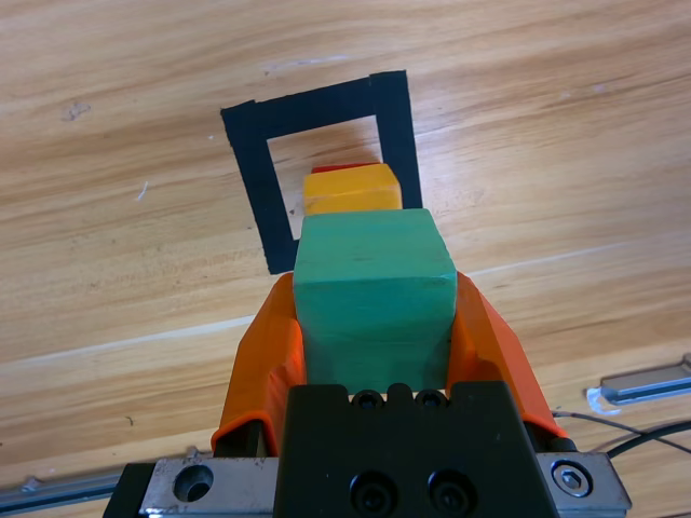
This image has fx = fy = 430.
Question: From the camera, how far is the teal-green cube at 371,298? Use a full sentence.
Answer: The teal-green cube at 371,298 sits 11.9 cm from the camera.

Question: Is point 336,226 farther from the camera than point 214,493? Yes or no?
Answer: yes

Question: Could you estimate how far point 612,348 is from the camera? Use a full sentence.
Answer: The distance between the lens and point 612,348 is 31.2 cm.

Question: Estimate how far from the lens point 255,177 is. Use a full sentence.
Answer: Point 255,177 has a depth from the camera of 24.6 cm.

Question: What's the distance from my viewpoint to point 287,494? Use a full sentence.
Answer: Point 287,494 appears at a camera distance of 6.5 cm.

Question: Point 255,177 to the teal-green cube at 371,298, how far? Use a full sentence.
Answer: From point 255,177 to the teal-green cube at 371,298 it is 15.3 cm.

